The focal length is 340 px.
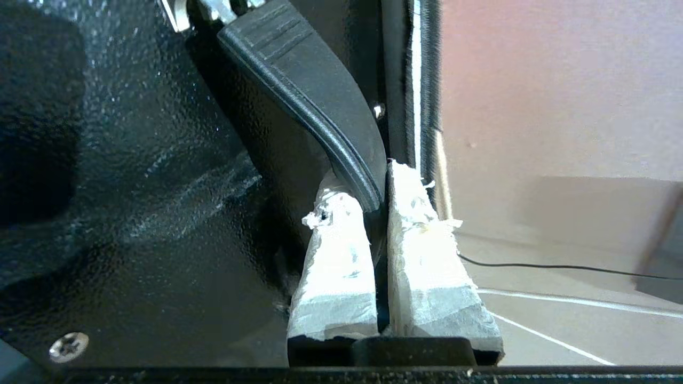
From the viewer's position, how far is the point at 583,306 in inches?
16.67

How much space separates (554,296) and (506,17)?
0.35 meters

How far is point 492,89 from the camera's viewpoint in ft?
1.06

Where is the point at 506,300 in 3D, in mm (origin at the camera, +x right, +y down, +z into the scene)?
(233, 155, 489)

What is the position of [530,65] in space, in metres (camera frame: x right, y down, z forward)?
(0.160, -0.108, 0.293)

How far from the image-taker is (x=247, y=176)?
0.13 meters

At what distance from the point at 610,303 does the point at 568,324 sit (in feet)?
0.23

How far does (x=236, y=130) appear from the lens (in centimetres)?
12.1

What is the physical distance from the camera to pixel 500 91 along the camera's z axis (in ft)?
1.05

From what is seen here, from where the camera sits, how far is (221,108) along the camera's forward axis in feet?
0.38

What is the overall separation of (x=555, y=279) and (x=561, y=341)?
0.13 meters

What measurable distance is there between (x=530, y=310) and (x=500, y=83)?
1.089ft

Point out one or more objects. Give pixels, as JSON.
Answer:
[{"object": "case", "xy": [133, 186]}]

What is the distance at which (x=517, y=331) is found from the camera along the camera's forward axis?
0.52 metres

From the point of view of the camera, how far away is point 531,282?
17.60 inches
